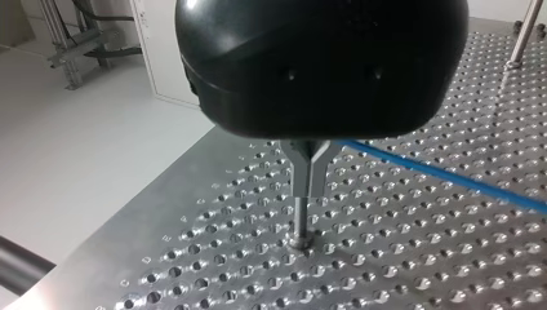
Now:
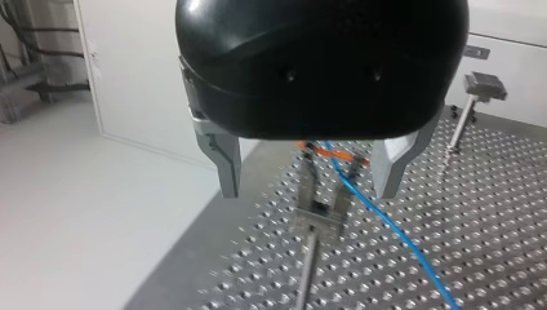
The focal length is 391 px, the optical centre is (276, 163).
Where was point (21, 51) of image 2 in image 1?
[79, 18]
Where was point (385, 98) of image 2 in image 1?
on the gripper
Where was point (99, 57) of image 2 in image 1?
[147, 16]
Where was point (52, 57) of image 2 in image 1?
[107, 22]
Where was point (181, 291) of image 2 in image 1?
[178, 202]
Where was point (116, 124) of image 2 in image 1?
[168, 85]
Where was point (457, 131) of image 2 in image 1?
[517, 45]
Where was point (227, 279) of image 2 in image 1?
[229, 192]
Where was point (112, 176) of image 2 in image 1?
[165, 135]
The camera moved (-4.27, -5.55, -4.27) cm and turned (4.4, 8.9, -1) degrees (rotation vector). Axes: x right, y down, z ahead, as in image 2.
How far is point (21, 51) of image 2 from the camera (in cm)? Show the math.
Same point in image 1: (79, 18)
Lens distortion: small
With the camera's turn undone = (79, 18) rotated by (-4.4, -8.9, 1) degrees = (5, 35)
Shift in x = 5 - 21 = -16 px
Pixels from centre = 5 - 276 = -271 px
Depth = (focal length · move right - pixels from centre · move ahead) / shift = (391 · (-4.27) - (-271) · (-4.27)) / (-16) = (-1669.57 - 1157.17) / (-16) = -2826.74 / (-16) = 176.7 cm
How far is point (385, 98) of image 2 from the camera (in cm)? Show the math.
Same point in image 1: it moves with the camera, so can't triangulate
Depth ≈ 8.6 cm
